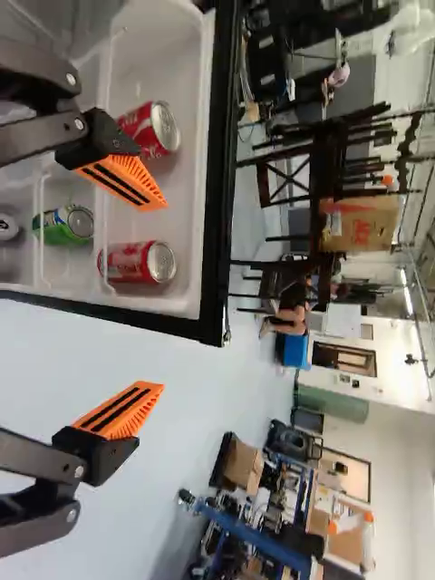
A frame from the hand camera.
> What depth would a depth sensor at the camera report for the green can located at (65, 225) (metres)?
0.353 meters.
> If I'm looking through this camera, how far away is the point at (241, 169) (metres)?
2.243 meters.
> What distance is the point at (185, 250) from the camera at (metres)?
0.296 meters.
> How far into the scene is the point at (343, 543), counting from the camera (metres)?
3.088 meters.
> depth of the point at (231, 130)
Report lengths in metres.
0.264 meters.
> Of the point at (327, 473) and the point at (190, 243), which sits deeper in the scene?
The point at (327, 473).
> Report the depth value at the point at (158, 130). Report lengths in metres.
0.257 meters.
